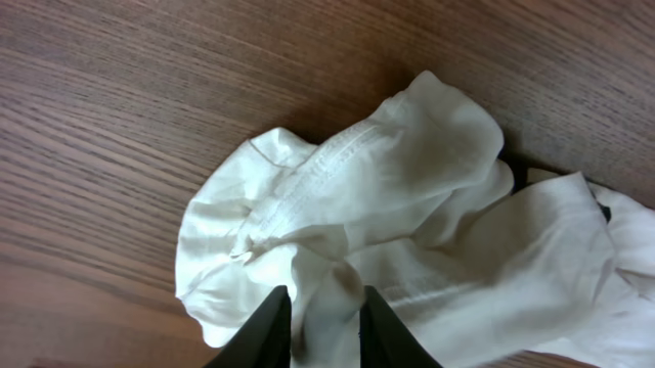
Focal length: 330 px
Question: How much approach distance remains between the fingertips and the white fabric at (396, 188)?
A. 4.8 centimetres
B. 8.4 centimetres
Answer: A

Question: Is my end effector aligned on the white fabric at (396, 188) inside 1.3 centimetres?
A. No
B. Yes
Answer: A

